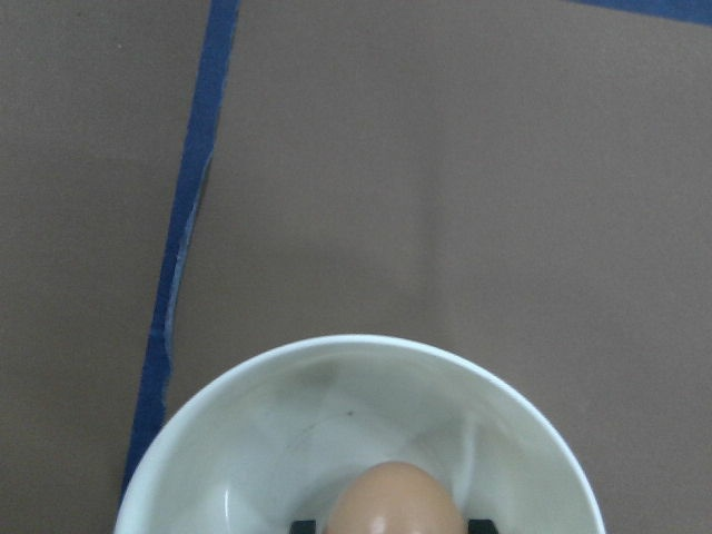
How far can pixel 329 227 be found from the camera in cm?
17.3

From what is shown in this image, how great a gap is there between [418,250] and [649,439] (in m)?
0.098

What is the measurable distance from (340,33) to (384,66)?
0.72 inches

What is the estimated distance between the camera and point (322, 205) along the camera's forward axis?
173mm

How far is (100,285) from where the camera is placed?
17.3 centimetres

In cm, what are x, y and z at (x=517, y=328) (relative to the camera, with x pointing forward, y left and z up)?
(17.1, -5.3, -1.9)

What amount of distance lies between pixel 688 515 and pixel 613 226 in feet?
0.325

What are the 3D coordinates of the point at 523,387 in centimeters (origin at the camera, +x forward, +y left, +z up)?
(17.1, -5.5, -3.9)

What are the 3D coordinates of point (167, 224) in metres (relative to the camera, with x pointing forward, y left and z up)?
(0.173, 0.063, 0.015)

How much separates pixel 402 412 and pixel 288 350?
0.140 feet

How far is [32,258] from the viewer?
0.174 meters

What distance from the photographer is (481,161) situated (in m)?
0.172

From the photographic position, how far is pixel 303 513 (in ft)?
0.549

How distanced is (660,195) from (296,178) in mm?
121

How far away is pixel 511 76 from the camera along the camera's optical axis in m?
0.172

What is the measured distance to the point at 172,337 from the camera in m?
0.173

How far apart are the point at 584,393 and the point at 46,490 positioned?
18.2 cm

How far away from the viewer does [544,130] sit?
0.565 ft
